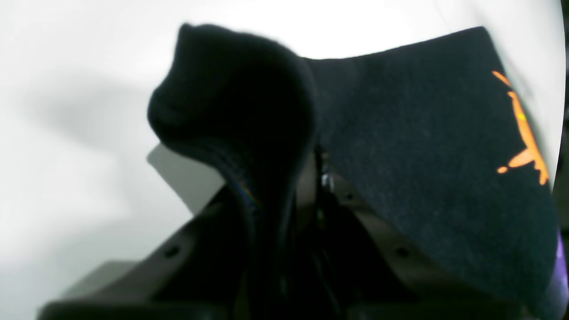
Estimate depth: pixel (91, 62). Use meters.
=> approx. 0.10 m
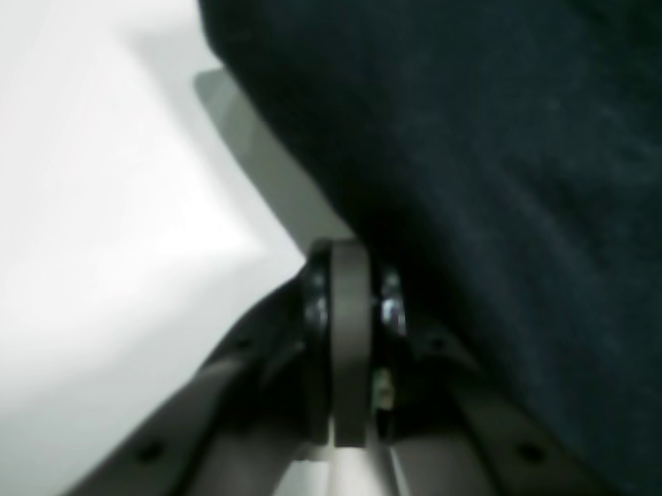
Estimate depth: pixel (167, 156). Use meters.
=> approx. 0.13 m
